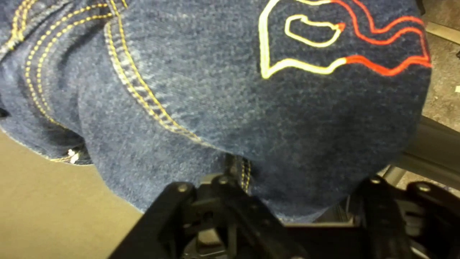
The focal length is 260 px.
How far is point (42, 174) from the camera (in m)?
1.612
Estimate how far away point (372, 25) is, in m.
0.117
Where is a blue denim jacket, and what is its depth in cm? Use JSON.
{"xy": [155, 85], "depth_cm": 12.1}
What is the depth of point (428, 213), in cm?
11.1
